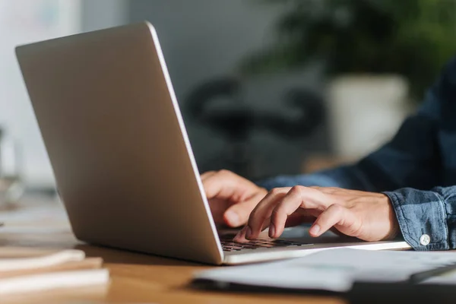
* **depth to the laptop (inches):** 41.4
